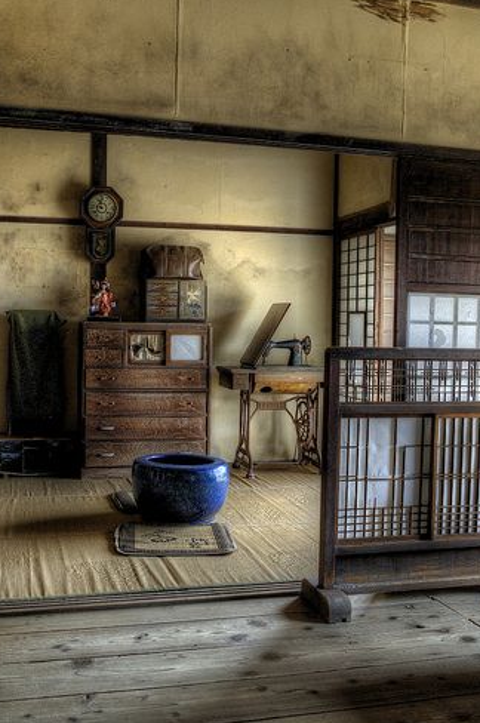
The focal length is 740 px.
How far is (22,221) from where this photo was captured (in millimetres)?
6454

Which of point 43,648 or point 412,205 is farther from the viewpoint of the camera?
point 412,205

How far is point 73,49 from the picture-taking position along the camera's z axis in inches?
129

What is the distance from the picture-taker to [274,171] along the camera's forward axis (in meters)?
7.04

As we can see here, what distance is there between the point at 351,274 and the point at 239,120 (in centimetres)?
367

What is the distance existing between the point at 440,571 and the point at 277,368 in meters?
3.09

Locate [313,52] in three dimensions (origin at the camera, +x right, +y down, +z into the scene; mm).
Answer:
(348, -1471, 3573)

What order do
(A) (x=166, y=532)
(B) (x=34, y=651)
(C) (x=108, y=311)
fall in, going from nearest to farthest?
(B) (x=34, y=651), (A) (x=166, y=532), (C) (x=108, y=311)

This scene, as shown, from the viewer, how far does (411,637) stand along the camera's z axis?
10.3ft

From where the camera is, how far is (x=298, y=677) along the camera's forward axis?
275 centimetres

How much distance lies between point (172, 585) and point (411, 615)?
1.13 meters

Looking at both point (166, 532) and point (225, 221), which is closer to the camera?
point (166, 532)

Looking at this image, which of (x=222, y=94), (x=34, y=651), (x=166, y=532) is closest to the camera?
(x=34, y=651)

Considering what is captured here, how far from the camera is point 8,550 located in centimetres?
412

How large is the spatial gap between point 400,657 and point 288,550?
4.71 feet

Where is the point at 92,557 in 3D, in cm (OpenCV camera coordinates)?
(-80, 107, 403)

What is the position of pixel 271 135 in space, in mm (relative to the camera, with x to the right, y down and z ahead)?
(150, -1067, 3532)

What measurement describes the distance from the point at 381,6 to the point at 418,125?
594 mm

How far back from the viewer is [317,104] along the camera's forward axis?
3591mm

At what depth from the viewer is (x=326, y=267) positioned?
7.24 m

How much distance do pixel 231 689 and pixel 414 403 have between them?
1.60 metres

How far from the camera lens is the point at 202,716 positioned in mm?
2449

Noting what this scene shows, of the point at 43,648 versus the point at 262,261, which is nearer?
the point at 43,648
